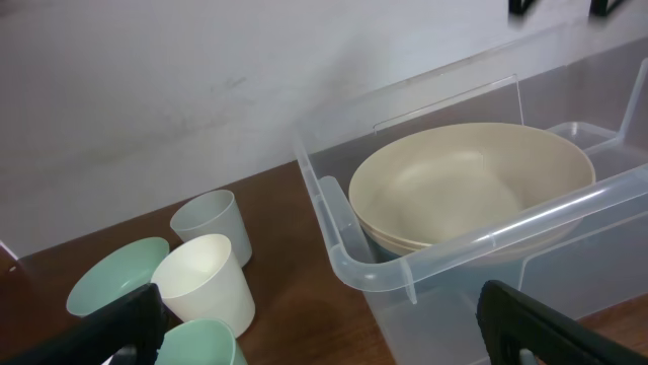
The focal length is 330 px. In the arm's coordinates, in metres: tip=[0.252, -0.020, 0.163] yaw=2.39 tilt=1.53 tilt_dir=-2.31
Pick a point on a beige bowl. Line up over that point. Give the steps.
Beige bowl: at (451, 180)
Spot straight below the gripper: below the picture
Offset right in the picture ≈ 0.108 m
Offset up in the picture ≈ 0.261 m
Picture right, in the arm's axes = (cos(yaw), sin(yaw)) = (cos(2.39), sin(2.39)) = (-0.731, 0.683)
Picture up, in the arm's axes = (-sin(yaw), cos(yaw)) = (-0.683, -0.731)
Move = offset right · picture right + offset up · picture up = 0.108 · (-0.731, 0.683) + 0.261 · (-0.683, -0.731) = (-0.257, -0.117) m
Target = tip + move = (0.252, -0.020) + (-0.257, -0.117) = (-0.005, -0.137) m
Length of the move = √((-0.257)² + (-0.117)²) = 0.282 m
Lined up to begin with (within 0.02 m)? 0.282 ≥ 0.02, so no
